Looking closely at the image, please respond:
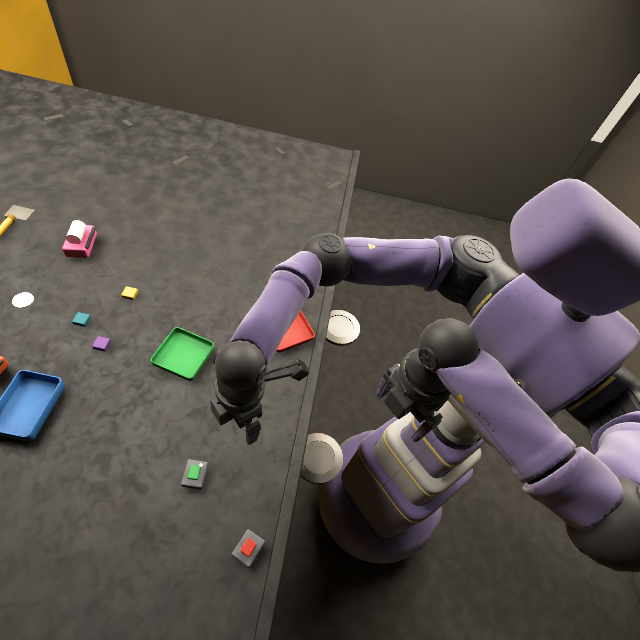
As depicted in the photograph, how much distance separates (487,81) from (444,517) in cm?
199.9

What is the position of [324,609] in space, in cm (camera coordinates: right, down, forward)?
(1.5, 94.8, 138.7)

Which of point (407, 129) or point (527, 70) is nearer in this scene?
point (527, 70)

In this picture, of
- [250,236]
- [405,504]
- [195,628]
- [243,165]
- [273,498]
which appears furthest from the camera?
[243,165]

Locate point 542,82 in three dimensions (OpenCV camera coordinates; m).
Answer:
(1.068, -1.140, 2.032)

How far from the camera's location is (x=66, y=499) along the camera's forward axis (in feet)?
2.535

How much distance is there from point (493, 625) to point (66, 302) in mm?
1657

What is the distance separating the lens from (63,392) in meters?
0.884

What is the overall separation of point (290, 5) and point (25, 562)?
2.255 metres

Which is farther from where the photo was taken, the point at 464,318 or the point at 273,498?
the point at 464,318

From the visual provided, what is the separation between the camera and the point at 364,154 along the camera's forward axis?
2481mm

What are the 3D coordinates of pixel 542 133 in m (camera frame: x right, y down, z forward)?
(1.168, -0.979, 2.222)

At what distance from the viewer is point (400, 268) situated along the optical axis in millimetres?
656

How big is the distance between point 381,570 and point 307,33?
2327mm

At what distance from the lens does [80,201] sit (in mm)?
1200

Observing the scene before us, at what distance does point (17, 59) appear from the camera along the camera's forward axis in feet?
6.457

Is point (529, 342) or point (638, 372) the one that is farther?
point (638, 372)

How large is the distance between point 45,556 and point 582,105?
2.661m

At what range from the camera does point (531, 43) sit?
1913 millimetres

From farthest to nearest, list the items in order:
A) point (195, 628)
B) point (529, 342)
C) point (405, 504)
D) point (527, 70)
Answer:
point (527, 70) > point (405, 504) > point (195, 628) > point (529, 342)

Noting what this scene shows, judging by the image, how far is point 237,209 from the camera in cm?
127.5

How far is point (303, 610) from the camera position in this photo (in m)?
1.377

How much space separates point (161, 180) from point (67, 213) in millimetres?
282
